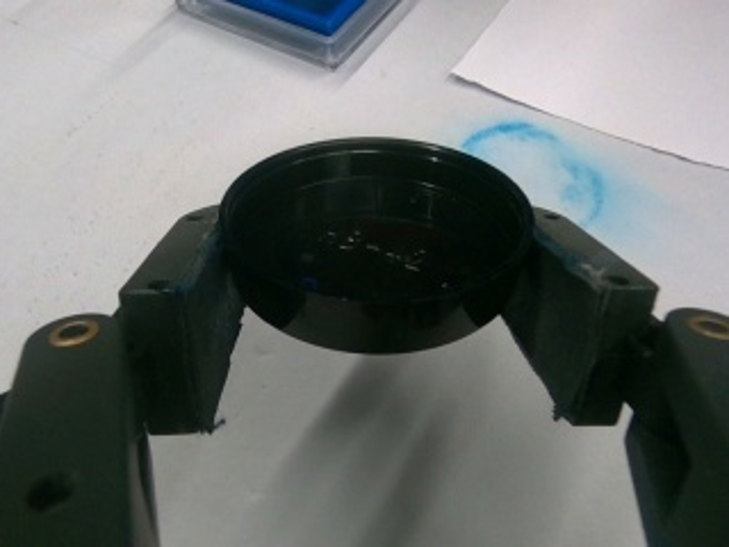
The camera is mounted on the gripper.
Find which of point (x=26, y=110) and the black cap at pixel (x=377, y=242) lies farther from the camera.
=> Of point (x=26, y=110) and the black cap at pixel (x=377, y=242), the one farther from the camera is point (x=26, y=110).
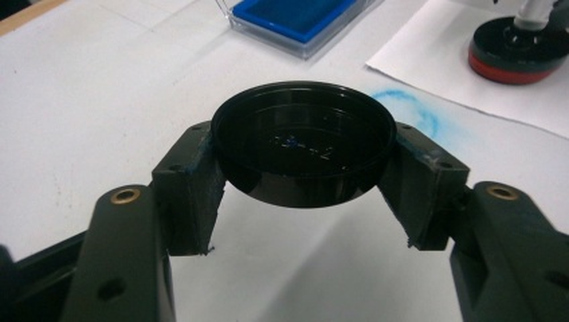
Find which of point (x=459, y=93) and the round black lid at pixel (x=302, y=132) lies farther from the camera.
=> Of point (x=459, y=93) and the round black lid at pixel (x=302, y=132), the one farther from the camera is point (x=459, y=93).
